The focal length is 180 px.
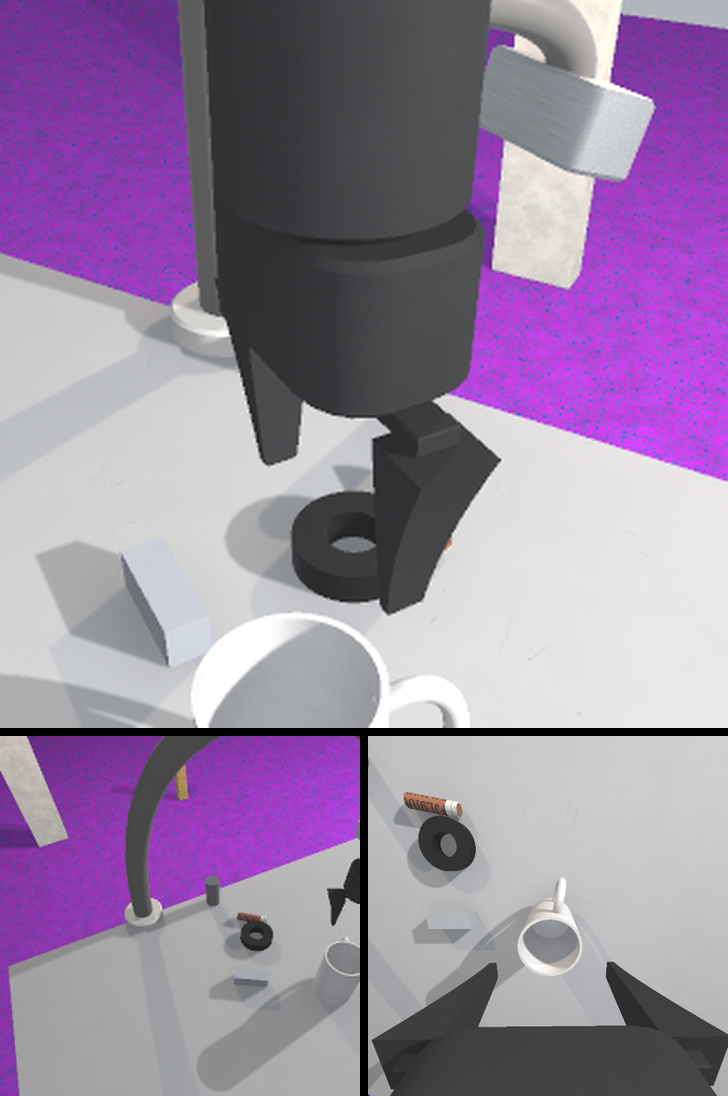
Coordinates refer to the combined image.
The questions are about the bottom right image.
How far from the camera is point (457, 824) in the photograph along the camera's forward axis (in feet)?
0.82

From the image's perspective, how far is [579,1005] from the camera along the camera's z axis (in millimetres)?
343

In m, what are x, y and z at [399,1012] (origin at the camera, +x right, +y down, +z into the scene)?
(-0.288, 0.189, 0.355)

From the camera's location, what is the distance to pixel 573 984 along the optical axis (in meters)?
0.33

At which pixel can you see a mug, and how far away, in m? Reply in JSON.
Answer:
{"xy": [551, 936], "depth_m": 0.304}

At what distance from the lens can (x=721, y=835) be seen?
0.867ft

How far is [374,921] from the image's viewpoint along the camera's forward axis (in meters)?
0.31

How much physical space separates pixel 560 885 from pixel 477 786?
0.592ft

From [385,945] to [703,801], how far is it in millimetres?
533

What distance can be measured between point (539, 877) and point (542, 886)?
15 mm

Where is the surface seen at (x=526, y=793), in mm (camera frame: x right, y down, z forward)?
(-28, -161, 258)

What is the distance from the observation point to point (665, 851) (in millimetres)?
271

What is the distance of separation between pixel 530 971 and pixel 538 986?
0.109 ft

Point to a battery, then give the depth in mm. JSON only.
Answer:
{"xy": [432, 805], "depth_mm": 247}

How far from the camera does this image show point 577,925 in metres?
0.30

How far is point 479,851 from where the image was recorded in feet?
0.91
